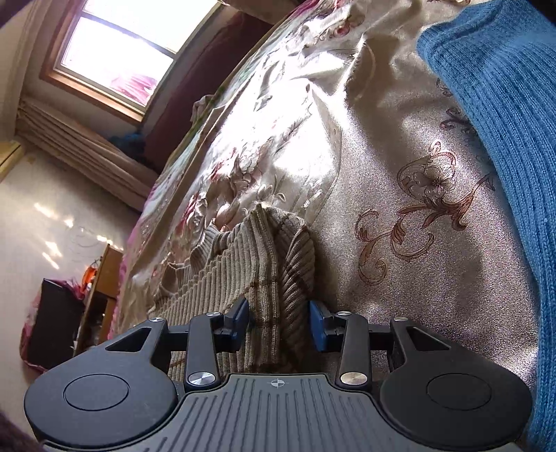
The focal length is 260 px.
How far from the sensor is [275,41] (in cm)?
66.2

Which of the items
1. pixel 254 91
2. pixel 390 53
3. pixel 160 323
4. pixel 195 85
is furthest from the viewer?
pixel 195 85

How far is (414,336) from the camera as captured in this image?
0.07 meters

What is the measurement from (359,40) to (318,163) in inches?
8.79

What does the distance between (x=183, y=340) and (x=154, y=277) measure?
1.555 feet

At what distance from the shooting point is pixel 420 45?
0.13 meters

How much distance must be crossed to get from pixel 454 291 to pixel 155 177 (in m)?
2.50

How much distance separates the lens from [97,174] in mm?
1999

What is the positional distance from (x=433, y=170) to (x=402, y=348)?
0.10 metres

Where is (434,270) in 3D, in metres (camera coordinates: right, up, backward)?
(0.067, -0.013, -0.099)

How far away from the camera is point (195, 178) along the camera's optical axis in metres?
0.61

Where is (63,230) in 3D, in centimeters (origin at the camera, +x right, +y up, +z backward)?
(-192.1, 9.5, -170.9)

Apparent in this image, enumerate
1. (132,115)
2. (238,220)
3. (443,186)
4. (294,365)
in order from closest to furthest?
(443,186) < (294,365) < (238,220) < (132,115)

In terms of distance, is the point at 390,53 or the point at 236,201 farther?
the point at 236,201

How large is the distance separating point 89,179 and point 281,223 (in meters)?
2.80

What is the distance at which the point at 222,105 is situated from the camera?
76.0 cm

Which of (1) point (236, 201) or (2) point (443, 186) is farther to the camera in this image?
(1) point (236, 201)

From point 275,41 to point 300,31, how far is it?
265mm

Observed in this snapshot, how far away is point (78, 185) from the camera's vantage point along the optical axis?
1988 millimetres

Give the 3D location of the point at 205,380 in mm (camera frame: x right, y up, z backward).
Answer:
(-18, -34, -56)

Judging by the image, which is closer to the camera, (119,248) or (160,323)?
(160,323)

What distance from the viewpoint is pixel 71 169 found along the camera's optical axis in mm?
1977

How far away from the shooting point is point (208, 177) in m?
0.47
